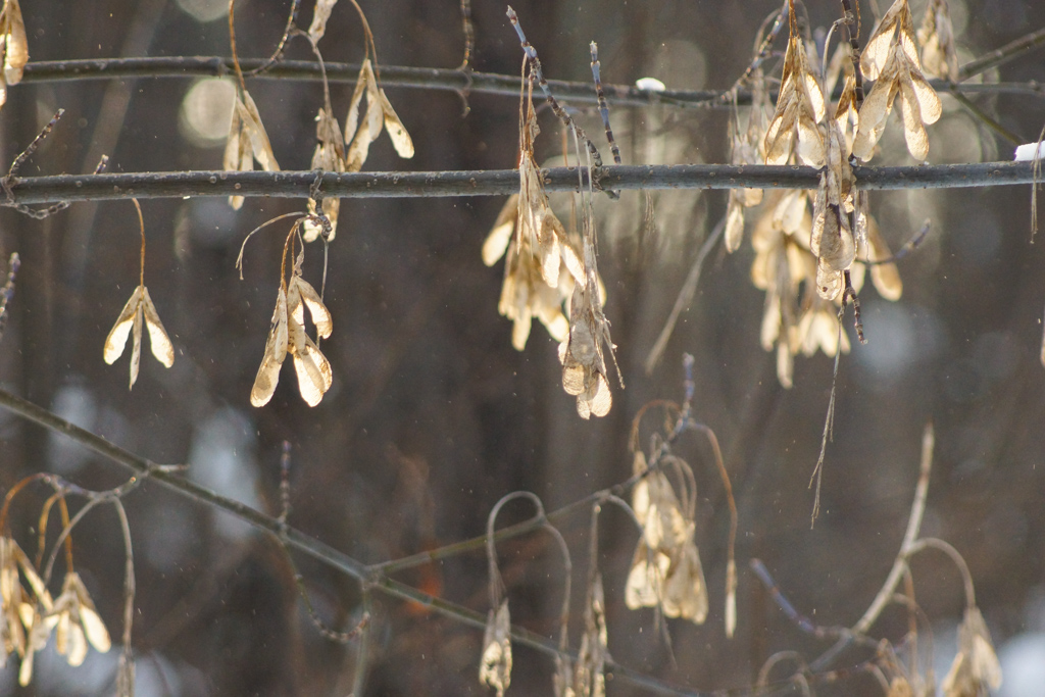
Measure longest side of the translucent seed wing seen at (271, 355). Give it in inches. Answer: Roughly 1.4 inches.
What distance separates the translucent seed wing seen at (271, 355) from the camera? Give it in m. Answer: It's about 0.322 meters away.
